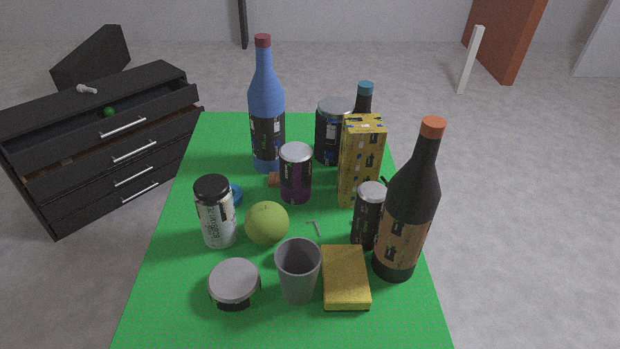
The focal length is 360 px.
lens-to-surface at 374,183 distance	61.0 cm
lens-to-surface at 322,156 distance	83.5 cm
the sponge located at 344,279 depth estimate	58.5 cm
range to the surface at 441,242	150.6 cm
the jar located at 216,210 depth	59.1 cm
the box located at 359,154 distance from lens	65.8 cm
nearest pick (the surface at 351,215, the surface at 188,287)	the surface at 188,287
